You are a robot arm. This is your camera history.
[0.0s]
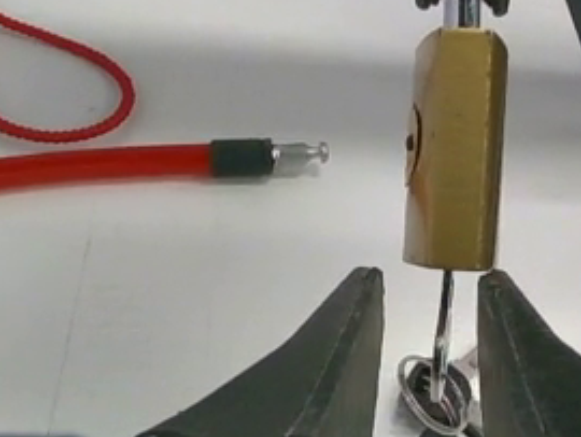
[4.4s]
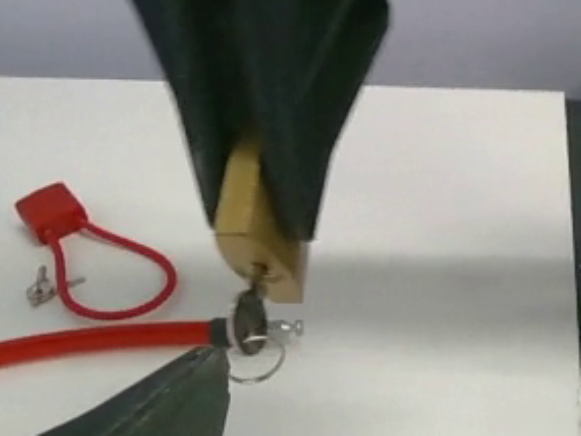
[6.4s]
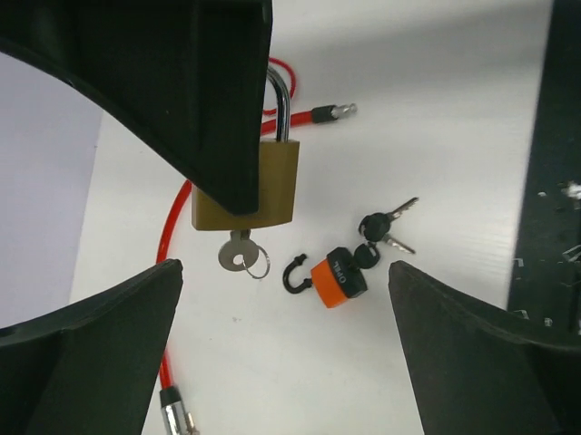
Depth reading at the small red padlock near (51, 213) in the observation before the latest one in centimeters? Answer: 52.7 centimeters.
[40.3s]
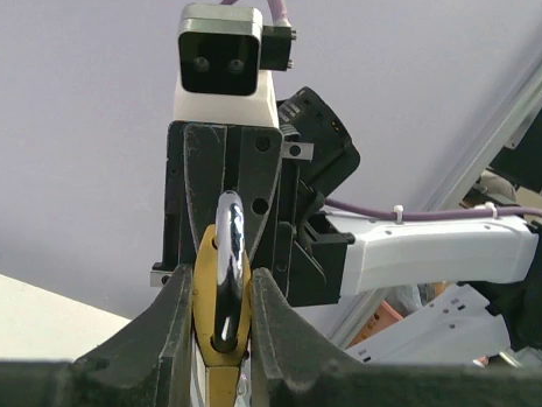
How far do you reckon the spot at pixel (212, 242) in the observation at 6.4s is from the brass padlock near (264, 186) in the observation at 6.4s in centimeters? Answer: 31.4 centimeters.
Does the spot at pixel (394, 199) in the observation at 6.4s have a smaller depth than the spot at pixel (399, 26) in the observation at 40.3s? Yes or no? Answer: Yes.
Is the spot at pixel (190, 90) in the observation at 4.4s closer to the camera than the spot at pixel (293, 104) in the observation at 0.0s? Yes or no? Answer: Yes.
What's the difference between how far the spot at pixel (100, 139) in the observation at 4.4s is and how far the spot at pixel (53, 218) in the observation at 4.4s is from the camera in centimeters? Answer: 10.5 centimeters.
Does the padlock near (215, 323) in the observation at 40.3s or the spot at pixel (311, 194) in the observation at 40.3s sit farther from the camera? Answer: The spot at pixel (311, 194) in the observation at 40.3s.
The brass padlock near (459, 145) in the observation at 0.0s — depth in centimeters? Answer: 13.0 centimeters.
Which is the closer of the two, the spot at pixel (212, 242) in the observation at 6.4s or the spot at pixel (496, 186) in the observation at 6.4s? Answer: The spot at pixel (496, 186) in the observation at 6.4s.
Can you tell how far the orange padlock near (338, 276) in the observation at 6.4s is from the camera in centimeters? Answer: 31.5 centimeters.
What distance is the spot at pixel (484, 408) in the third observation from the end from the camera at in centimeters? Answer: 37.4 centimeters.
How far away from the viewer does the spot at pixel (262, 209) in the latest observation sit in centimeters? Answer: 22.2 centimeters.
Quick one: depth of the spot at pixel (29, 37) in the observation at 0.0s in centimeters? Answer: 41.3 centimeters.
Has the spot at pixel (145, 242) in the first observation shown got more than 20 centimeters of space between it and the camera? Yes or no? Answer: Yes.
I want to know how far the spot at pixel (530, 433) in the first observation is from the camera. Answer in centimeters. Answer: 7.5 centimeters.
